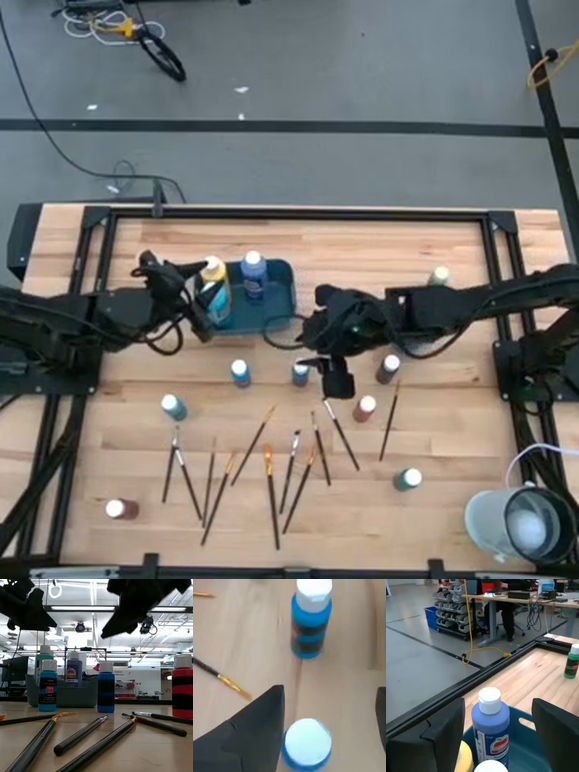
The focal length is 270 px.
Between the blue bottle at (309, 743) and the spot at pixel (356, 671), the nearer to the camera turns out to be the blue bottle at (309, 743).
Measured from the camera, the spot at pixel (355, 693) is 11 in away.
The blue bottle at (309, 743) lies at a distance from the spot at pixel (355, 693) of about 5 in.
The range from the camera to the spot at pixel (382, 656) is 11 in.
